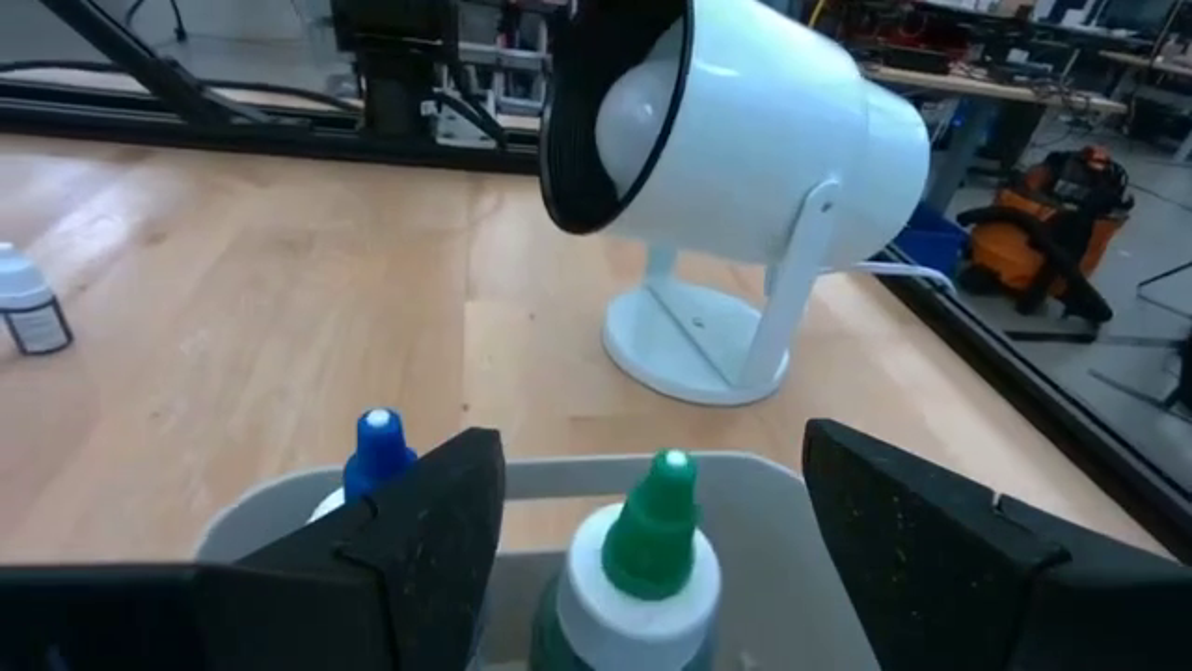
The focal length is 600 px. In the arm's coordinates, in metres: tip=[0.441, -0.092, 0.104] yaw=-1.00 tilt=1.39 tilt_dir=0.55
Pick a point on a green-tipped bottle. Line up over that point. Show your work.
Green-tipped bottle: at (647, 548)
Spot straight below the gripper: below the image
Gap right in the image ≈ -0.003 m
Gap up in the image ≈ -0.021 m, ignoring height (the point only appears above the landing spot because of the viewpoint)
Image right, in the arm's axes = (cos(yaw), sin(yaw)) = (cos(-1.00), sin(-1.00)) = (0.540, -0.841)
Image up, in the arm's axes = (-sin(yaw), cos(yaw)) = (0.841, 0.540)
Move = gap right × image right + gap up × image up = -0.003 × (0.540, -0.841) + (-0.021) × (0.841, 0.540) = (-0.019, -0.009) m
Goal = tip + move = (0.441, -0.092) + (-0.019, -0.009) = (0.422, -0.101) m
Length of the move = √((-0.019)² + (-0.009)²) = 0.021 m
Lined up already (within 0.02 m)? 0.021 ≥ 0.02, so no
